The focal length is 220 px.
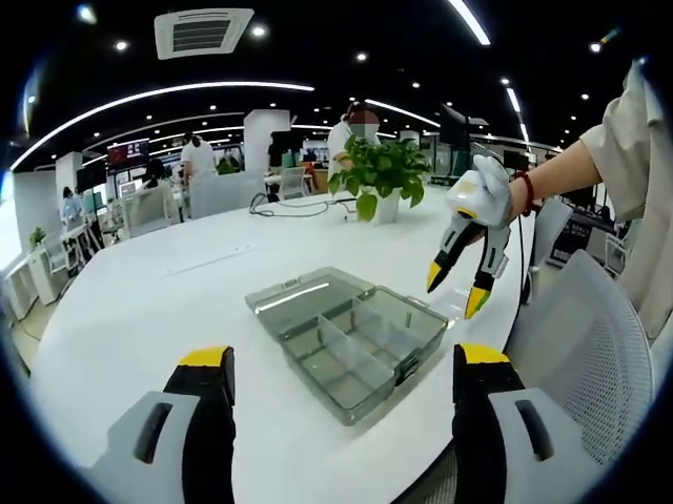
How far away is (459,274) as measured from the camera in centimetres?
41.7

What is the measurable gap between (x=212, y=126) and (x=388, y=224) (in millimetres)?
6246

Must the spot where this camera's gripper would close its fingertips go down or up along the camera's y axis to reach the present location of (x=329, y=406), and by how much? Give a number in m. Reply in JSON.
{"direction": "down", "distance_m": 0.095}

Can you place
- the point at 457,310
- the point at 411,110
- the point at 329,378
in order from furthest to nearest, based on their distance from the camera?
the point at 411,110, the point at 457,310, the point at 329,378

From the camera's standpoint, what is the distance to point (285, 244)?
0.586 m

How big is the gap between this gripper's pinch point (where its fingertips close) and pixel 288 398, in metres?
0.131

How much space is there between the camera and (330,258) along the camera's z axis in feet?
1.629

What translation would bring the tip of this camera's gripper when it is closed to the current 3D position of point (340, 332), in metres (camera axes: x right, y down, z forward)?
(-0.005, 0.025, 0.101)

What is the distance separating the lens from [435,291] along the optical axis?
36.5 centimetres

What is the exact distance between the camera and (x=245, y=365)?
8.73 inches

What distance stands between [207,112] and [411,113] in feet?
16.754

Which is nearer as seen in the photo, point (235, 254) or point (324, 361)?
point (324, 361)

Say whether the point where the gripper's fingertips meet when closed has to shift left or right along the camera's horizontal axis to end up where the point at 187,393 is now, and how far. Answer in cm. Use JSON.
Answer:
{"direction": "left", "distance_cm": 6.1}

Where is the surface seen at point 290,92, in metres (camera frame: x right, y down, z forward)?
(-1.197, -3.717, 4.143)

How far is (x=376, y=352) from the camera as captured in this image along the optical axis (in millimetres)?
248

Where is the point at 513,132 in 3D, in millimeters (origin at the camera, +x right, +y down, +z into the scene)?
(4532, -3123, 3888)

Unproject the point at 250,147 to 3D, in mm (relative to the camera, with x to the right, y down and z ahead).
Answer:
(-2213, -2524, 4659)

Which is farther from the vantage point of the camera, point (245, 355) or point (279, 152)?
point (279, 152)

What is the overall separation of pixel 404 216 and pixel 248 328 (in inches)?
28.31

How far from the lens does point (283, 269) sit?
0.454 metres

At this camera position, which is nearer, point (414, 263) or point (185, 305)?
point (185, 305)

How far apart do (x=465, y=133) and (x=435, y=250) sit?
73.12 inches

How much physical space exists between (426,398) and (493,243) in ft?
0.657

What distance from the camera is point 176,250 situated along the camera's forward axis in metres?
0.555

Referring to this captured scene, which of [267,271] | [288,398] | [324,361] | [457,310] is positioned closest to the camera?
[288,398]

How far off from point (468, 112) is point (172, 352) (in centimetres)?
640.7

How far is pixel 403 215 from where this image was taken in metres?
0.857
